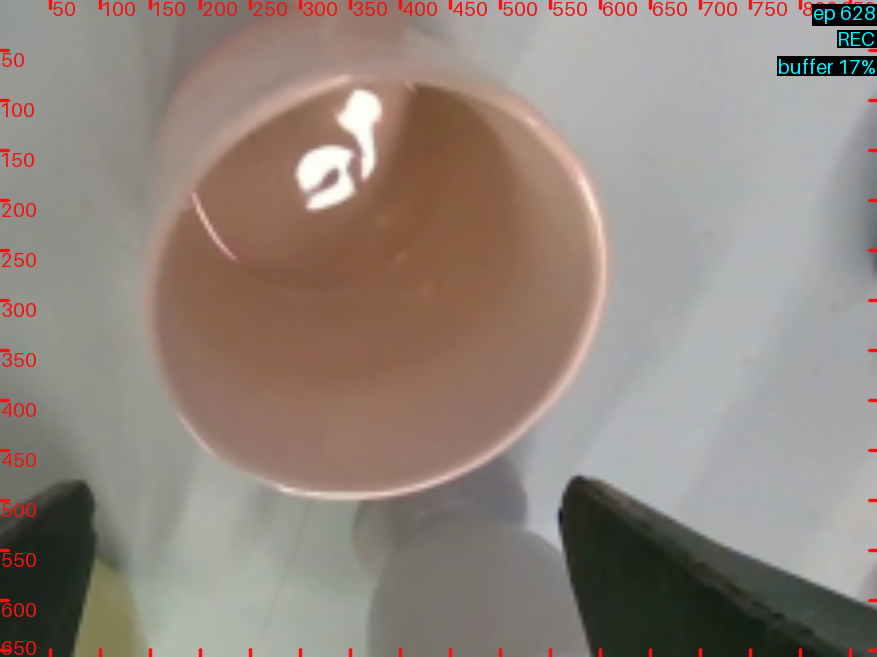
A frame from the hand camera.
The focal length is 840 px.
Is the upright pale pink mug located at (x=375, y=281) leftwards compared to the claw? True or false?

false

